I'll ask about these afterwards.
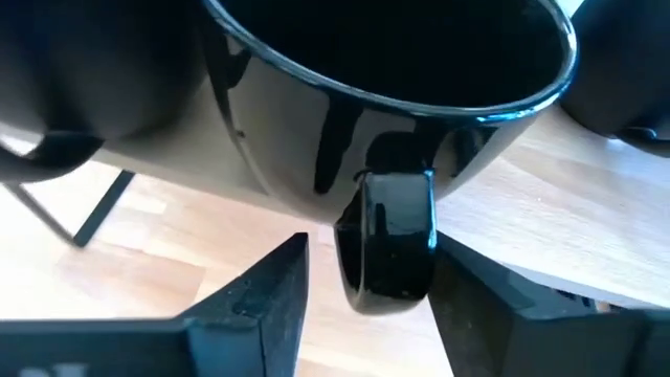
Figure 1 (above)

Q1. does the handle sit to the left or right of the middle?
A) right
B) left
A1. B

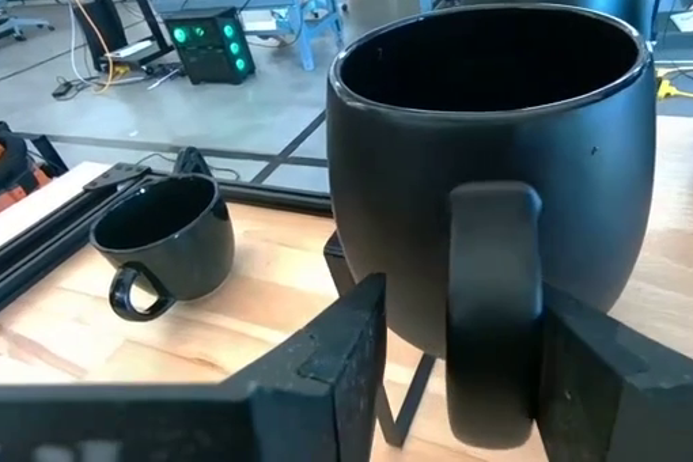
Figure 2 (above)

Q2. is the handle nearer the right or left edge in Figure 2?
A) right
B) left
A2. A

